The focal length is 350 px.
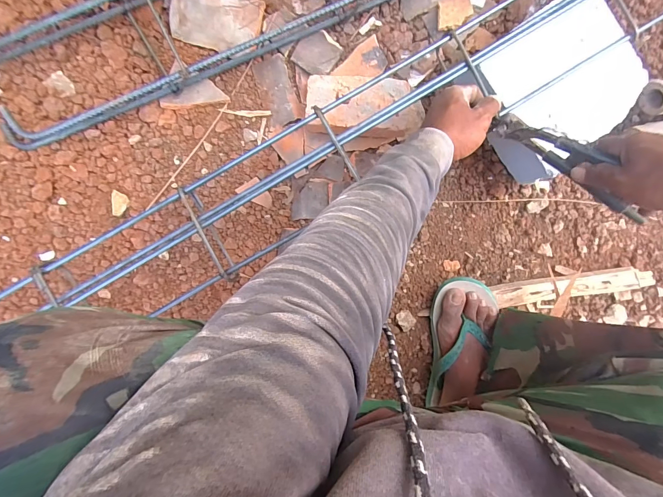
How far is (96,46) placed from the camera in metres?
0.574

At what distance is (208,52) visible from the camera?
572 mm

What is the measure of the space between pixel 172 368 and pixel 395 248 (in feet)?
0.618

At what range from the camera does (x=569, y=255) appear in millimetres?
613

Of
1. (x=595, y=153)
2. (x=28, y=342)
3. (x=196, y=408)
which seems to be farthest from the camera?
(x=595, y=153)

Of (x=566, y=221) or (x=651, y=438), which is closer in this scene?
(x=651, y=438)

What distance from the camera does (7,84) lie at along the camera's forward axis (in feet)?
1.928

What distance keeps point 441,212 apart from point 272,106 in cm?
34.3

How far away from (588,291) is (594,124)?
288mm

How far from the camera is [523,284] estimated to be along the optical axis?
1.975 ft

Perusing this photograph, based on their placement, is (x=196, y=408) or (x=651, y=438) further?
(x=651, y=438)

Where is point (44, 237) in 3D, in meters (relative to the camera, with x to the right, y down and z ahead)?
(-0.464, -0.020, 0.598)

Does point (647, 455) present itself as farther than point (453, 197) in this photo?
No

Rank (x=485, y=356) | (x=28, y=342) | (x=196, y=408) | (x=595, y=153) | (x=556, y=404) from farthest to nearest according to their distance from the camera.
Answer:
(x=485, y=356)
(x=595, y=153)
(x=556, y=404)
(x=28, y=342)
(x=196, y=408)

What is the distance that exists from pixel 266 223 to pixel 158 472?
1.588 feet

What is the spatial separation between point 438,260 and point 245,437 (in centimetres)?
51.6

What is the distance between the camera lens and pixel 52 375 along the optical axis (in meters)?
0.190

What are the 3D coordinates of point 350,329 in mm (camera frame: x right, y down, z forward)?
(14, 55, 240)

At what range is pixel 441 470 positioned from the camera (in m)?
0.178

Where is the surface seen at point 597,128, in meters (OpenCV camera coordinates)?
(0.380, -0.171, 0.467)

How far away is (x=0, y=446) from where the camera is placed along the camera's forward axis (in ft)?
0.572

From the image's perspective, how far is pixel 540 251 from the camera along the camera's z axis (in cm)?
60.7

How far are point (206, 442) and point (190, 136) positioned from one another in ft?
1.798
